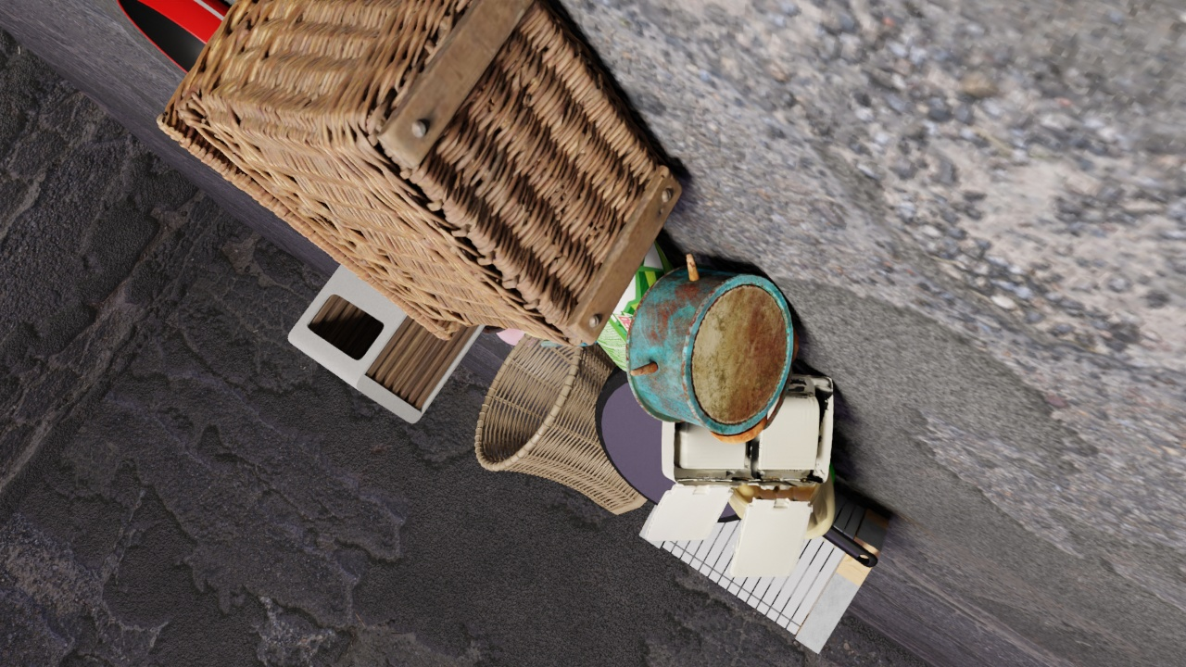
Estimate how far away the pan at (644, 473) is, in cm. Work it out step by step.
Edges: (607, 380), (869, 566)
Actual size across the line of sight ≈ 35.4 cm
Size in the image = √((869 - 607)² + (566 - 380)²) = 321 px
Focal length ≈ 850 px
Depth = focal length · actual size / size in the image = 850 · 35.4 / 321 = 93.7 cm
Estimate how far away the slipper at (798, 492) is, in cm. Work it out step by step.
Edges: (827, 378), (740, 516)
Actual size across the line of sight ≈ 15.8 cm
Size in the image = √((827 - 740)² + (516 - 378)²) = 163 px
Depth = focal length · actual size / size in the image = 850 · 15.8 / 163 = 82.4 cm
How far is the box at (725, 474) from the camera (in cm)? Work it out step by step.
Edges: (789, 378), (787, 575)
Actual size across the line of sight ≈ 16.8 cm
Size in the image = √((789 - 787)² + (575 - 378)²) = 197 px
Depth = focal length · actual size / size in the image = 850 · 16.8 / 197 = 72.5 cm
